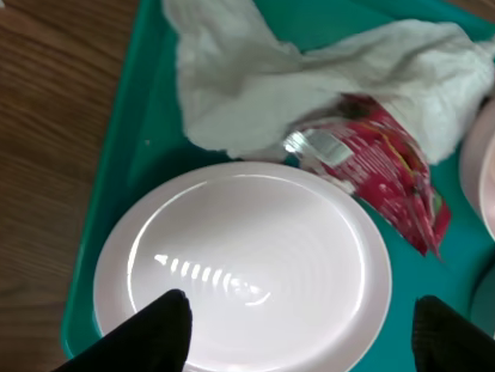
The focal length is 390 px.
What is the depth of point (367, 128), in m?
0.199
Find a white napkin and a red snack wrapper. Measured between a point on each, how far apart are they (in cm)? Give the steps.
White napkin: at (252, 84), depth ≈ 19.7 cm
Red snack wrapper: at (354, 147), depth ≈ 20.6 cm
Offset across the image ≈ 6.1 cm
Depth offset = 20.6 − 19.7 = 0.9 cm
Distance = √(offset across the image² + depth offset²) = √(6.1² + 0.9²) = 6.2 cm
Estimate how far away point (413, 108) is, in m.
0.220
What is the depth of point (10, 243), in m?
0.237
